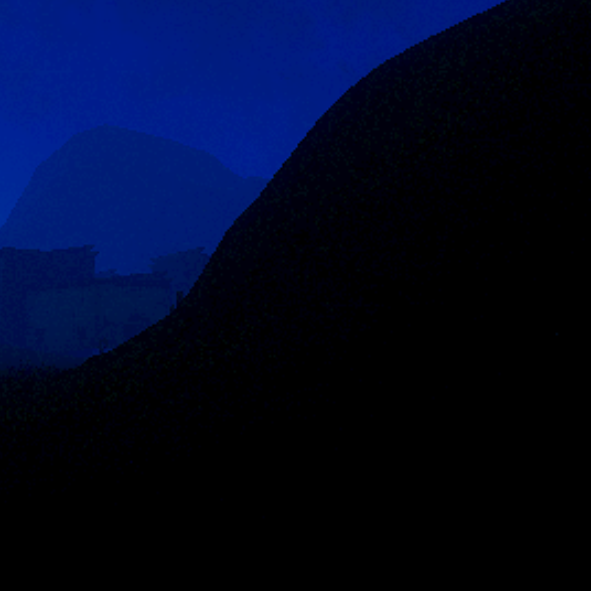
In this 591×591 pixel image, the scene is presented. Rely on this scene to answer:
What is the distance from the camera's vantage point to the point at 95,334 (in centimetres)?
7041

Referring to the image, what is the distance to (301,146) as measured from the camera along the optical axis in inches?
924

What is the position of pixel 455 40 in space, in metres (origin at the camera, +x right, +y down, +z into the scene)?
(4.99, -7.98, 20.87)

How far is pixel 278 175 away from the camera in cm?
2297

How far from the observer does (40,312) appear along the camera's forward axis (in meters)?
74.9

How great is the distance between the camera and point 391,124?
750 inches

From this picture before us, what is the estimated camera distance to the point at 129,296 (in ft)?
243

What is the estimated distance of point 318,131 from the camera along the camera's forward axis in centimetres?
2322

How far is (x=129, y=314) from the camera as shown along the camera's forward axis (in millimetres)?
73960

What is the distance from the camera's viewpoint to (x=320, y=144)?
22.0 m
